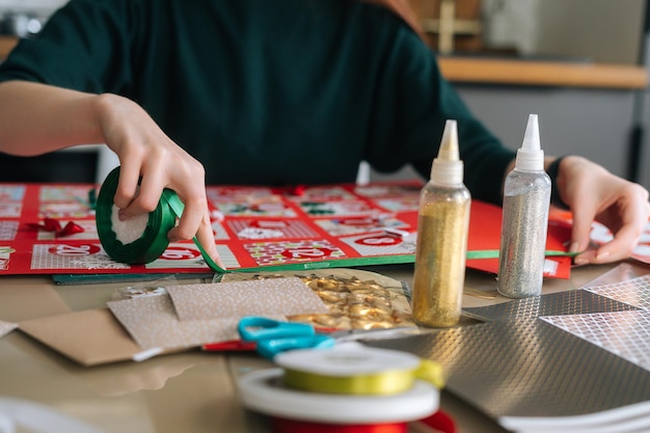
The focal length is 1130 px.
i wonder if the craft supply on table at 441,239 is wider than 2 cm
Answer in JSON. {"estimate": true}
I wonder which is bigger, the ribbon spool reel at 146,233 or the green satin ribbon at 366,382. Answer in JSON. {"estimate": "ribbon spool reel"}
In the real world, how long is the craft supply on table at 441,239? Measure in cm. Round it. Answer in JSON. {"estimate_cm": 14}
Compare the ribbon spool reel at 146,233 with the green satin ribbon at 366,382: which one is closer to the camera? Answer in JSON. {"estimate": "green satin ribbon"}
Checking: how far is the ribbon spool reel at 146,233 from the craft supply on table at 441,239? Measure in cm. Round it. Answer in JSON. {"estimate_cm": 24}
